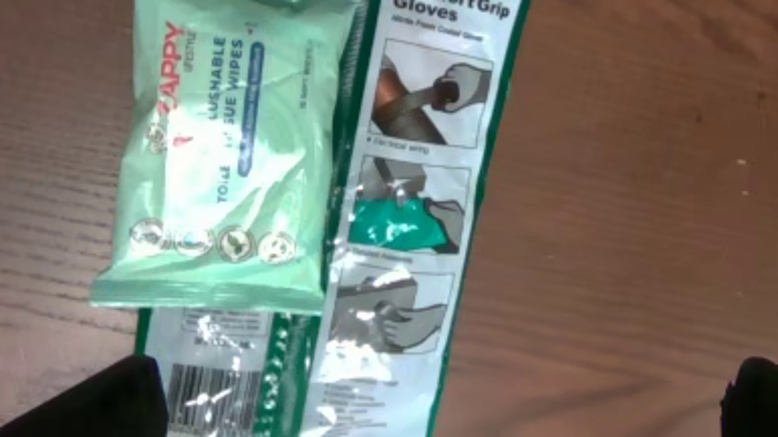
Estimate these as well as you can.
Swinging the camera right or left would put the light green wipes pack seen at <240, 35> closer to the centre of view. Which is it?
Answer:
Left
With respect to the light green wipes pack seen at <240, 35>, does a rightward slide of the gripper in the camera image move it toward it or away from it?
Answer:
Away from it
